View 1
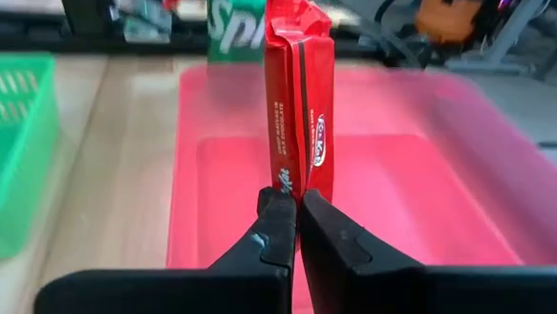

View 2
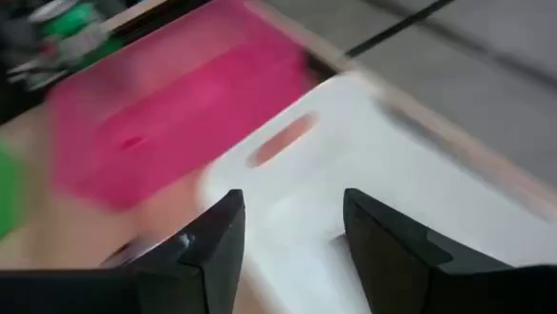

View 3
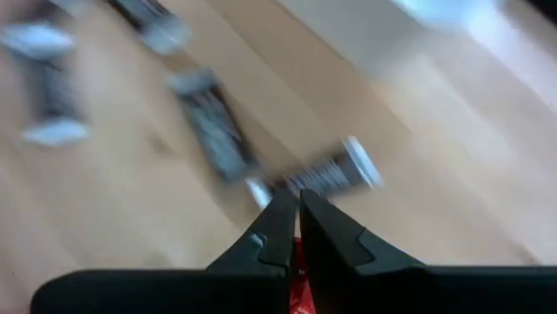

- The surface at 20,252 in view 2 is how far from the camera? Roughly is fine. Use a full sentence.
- The range from the camera to the surface at 20,252 in view 2 is 309 mm.
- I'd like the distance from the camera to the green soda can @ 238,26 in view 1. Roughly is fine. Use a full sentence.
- The green soda can @ 238,26 in view 1 sits 246 mm from the camera.
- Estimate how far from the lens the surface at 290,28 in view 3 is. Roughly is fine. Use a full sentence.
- From the lens, the surface at 290,28 in view 3 is about 230 mm away.
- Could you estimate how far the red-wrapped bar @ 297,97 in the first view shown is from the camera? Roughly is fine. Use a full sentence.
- From where the picture was taken, the red-wrapped bar @ 297,97 in the first view shown is about 92 mm away.
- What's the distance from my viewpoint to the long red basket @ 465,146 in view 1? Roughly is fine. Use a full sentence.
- The z-distance from the camera to the long red basket @ 465,146 in view 1 is 282 mm.
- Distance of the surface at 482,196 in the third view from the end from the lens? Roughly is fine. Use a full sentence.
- Seen from the camera, the surface at 482,196 in the third view from the end lies at a depth of 267 mm.
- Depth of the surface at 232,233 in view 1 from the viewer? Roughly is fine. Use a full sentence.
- The surface at 232,233 in view 1 is at a depth of 214 mm.
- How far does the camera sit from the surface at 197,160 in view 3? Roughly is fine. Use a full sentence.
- As far as I can tell, the surface at 197,160 in view 3 is 208 mm from the camera.
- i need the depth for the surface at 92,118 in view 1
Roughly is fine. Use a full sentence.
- The distance from the camera to the surface at 92,118 in view 1 is 275 mm.
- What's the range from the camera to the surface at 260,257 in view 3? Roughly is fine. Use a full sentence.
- The surface at 260,257 in view 3 has a depth from the camera of 61 mm.
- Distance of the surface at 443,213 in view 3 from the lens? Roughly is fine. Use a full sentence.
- The distance between the lens and the surface at 443,213 in view 3 is 204 mm.
